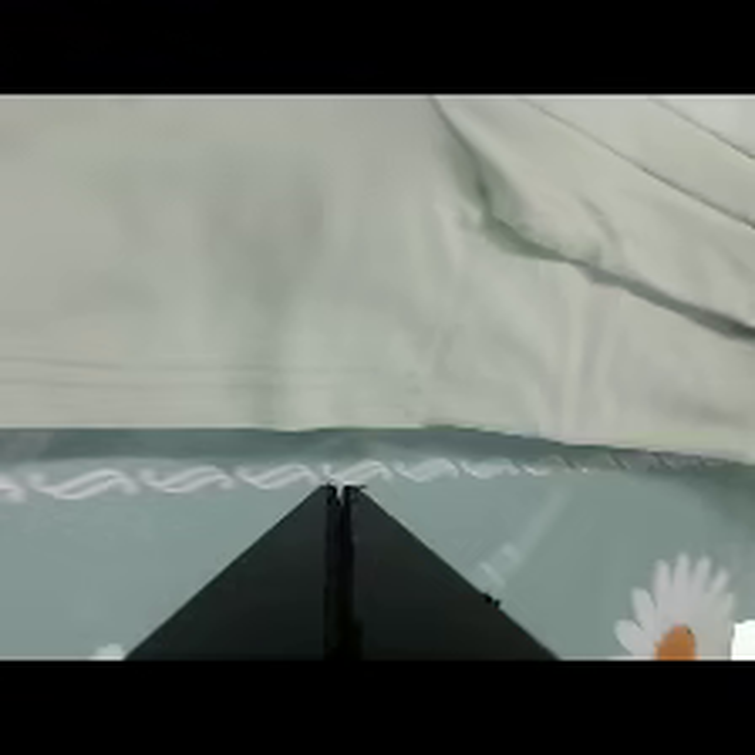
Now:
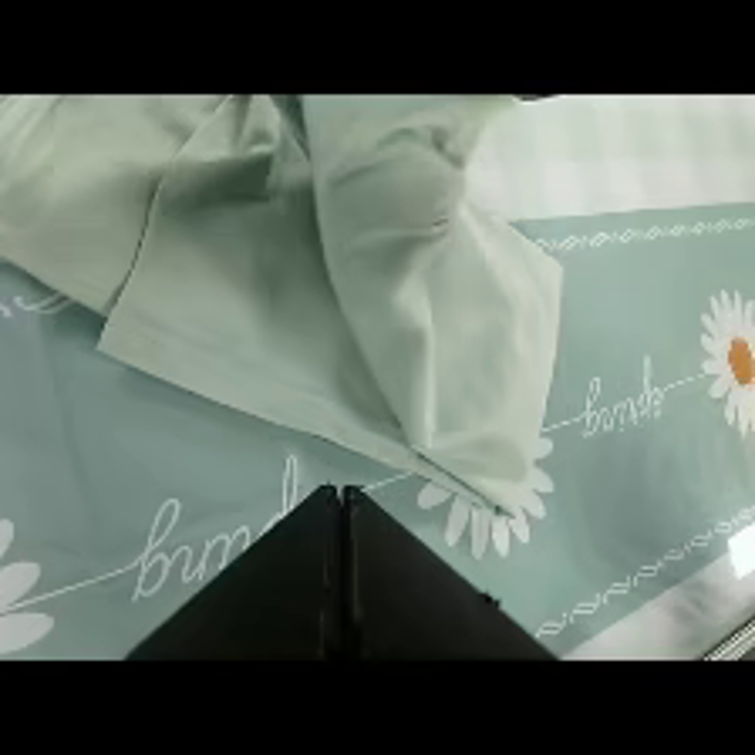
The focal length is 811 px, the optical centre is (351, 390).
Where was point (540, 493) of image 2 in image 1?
out of view
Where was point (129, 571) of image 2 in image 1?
out of view
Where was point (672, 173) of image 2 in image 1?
out of view
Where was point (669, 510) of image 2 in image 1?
out of view
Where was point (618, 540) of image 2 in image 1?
out of view
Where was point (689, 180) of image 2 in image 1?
out of view
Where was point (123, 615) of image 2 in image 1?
out of view
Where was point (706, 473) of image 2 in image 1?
out of view
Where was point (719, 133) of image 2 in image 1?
out of view
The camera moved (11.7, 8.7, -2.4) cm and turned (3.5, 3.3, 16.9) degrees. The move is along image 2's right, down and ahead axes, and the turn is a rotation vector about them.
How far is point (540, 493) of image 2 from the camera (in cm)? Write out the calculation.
Match in image 1: out of view, so can't triangulate
Depth by eye ≈ 49.0 cm
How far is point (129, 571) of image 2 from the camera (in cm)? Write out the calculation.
Match in image 1: out of view, so can't triangulate
Depth by eye ≈ 33.3 cm
